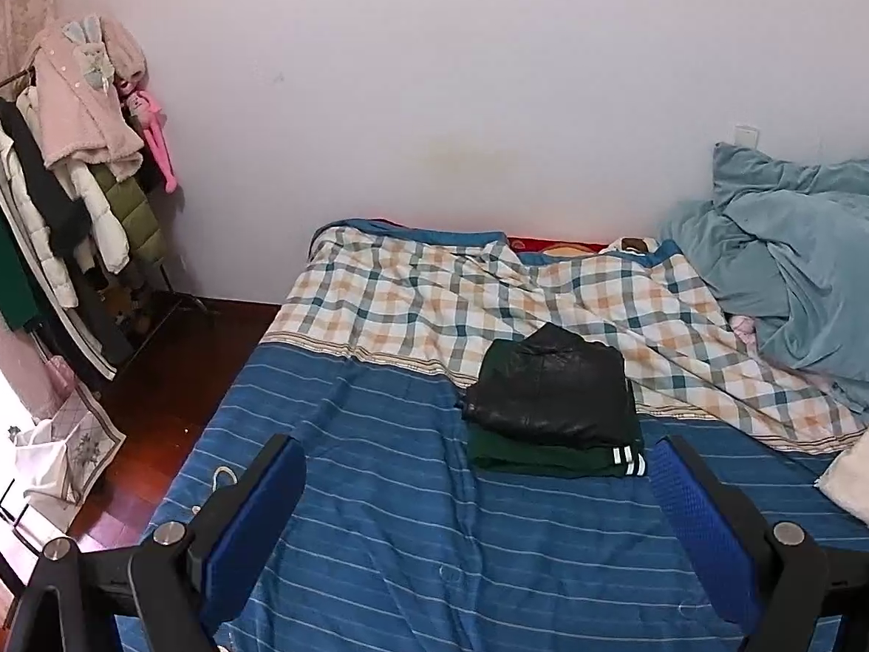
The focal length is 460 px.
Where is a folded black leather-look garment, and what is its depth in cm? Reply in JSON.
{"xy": [557, 391], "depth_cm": 90.3}
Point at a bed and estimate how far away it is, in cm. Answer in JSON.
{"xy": [398, 583], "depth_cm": 71.4}
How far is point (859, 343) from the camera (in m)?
0.874
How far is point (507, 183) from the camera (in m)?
1.598
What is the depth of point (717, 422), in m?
1.077
